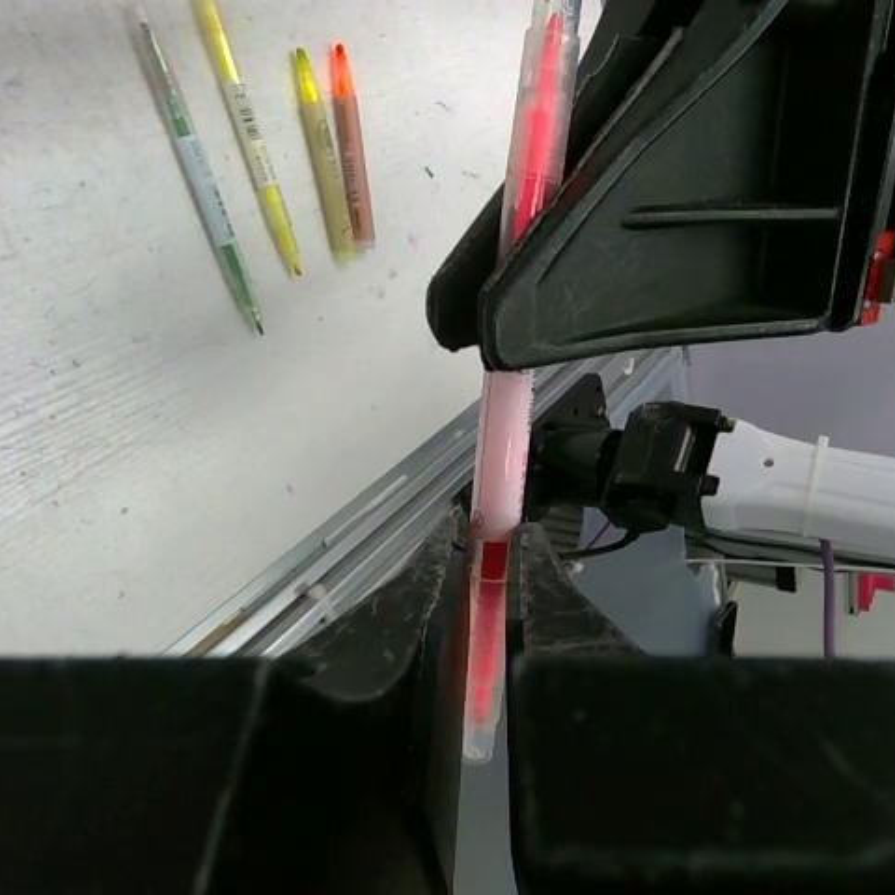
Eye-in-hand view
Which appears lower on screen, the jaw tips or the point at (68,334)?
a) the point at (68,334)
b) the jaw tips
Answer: b)
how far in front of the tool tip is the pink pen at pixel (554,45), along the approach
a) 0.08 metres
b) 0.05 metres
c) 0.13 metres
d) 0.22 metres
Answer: b)
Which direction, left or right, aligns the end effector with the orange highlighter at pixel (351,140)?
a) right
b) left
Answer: b)
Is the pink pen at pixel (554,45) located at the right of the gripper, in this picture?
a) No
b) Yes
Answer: b)
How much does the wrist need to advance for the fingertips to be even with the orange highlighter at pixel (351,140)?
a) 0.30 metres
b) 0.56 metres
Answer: a)
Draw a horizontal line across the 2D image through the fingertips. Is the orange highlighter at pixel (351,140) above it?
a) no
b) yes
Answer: b)
